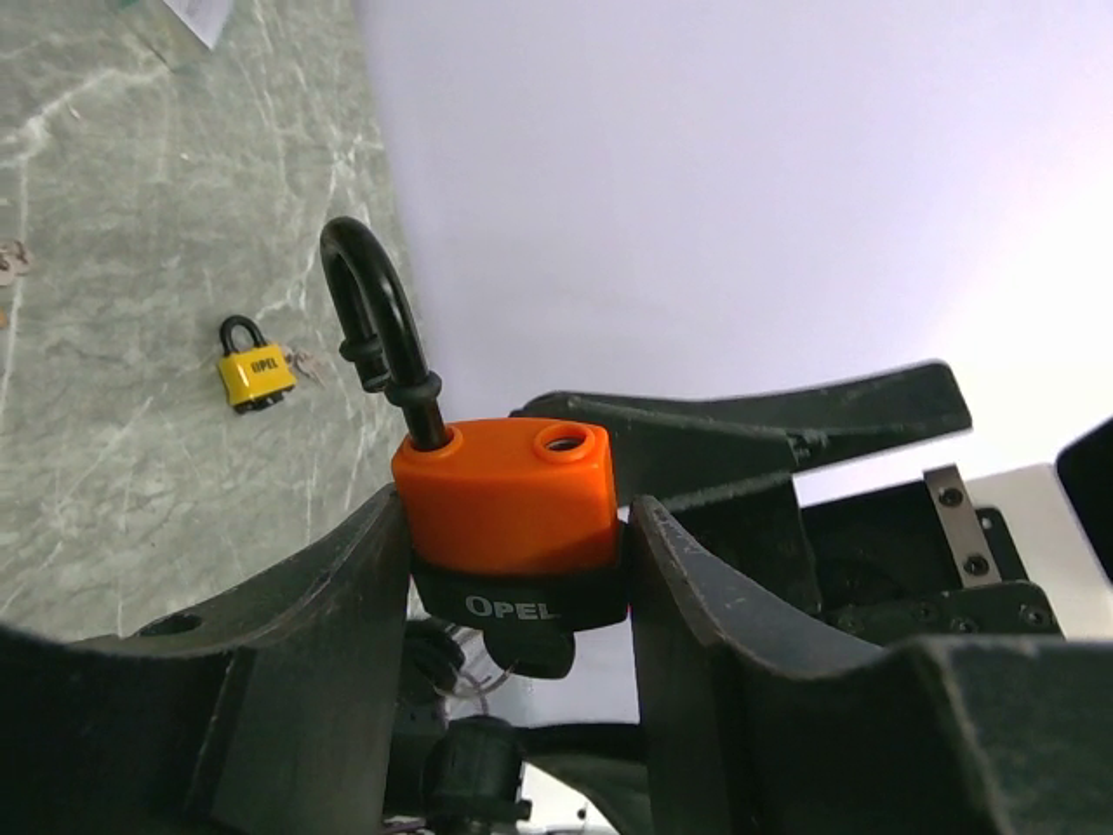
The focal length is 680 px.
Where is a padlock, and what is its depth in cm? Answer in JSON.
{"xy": [256, 374], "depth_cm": 49.2}
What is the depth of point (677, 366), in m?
0.708
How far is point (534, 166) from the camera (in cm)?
72.0
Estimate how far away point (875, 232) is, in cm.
61.8
